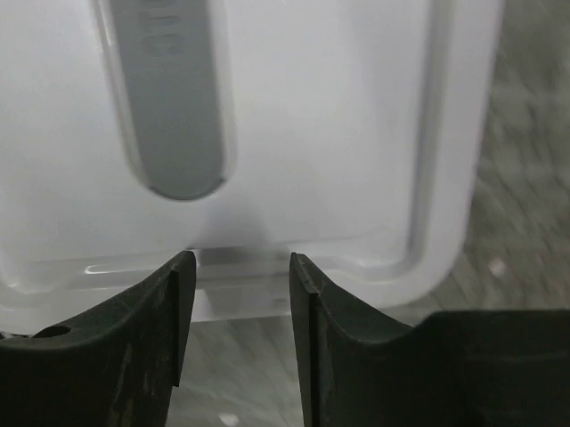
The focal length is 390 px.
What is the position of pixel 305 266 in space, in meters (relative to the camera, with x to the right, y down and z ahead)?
(0.006, 0.017, 0.126)

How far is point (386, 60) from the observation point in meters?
0.14

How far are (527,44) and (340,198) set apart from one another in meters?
0.09

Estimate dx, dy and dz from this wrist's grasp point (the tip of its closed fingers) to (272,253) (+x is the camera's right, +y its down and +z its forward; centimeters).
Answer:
(1.1, -0.1, 2.1)

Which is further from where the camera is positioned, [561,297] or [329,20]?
[561,297]

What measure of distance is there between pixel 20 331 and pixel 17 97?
0.325 feet

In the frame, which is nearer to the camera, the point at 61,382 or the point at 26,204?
the point at 61,382

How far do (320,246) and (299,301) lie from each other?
0.201 feet

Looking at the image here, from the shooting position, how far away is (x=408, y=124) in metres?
0.15

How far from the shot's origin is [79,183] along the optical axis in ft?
0.48

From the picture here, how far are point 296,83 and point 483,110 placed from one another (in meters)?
0.07

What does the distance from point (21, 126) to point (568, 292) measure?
0.25 metres

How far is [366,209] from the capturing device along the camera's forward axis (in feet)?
0.54

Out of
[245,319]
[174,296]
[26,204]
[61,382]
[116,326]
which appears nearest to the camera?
[61,382]

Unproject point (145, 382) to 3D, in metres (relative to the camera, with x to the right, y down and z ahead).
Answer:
(-0.032, 0.039, 0.086)

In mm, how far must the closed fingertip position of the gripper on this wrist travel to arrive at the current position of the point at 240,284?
25

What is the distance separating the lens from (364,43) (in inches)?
5.46

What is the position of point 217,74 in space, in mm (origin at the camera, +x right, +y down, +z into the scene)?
(-24, -50, 137)

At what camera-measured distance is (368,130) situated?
0.15m

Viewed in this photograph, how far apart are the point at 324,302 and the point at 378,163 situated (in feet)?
0.27

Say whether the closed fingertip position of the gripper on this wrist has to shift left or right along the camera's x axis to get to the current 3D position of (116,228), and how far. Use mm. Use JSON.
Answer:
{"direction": "left", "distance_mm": 54}

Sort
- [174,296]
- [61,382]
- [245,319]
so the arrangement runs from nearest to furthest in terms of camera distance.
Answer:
[61,382], [174,296], [245,319]

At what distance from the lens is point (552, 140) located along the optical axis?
0.531ft

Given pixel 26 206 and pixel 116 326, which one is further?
pixel 26 206

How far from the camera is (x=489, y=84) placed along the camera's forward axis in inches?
5.89

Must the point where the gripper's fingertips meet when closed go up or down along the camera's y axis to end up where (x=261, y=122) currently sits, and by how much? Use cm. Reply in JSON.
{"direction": "up", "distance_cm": 5.3}

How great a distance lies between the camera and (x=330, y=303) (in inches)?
3.66
